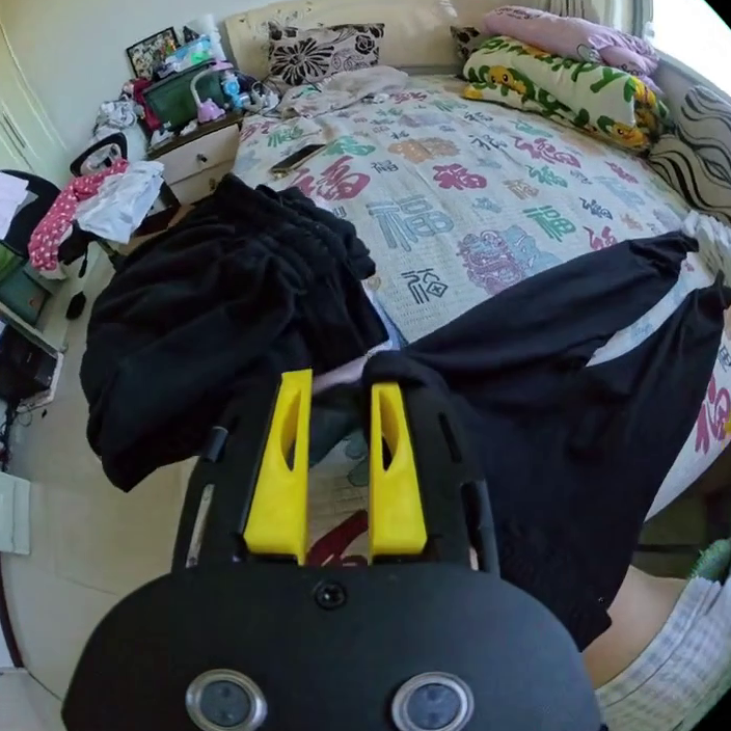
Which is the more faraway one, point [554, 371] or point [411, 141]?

Point [411, 141]

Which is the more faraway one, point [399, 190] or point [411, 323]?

Point [399, 190]

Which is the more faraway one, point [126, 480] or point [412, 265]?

Point [412, 265]

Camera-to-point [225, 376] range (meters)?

Roughly 0.192 metres

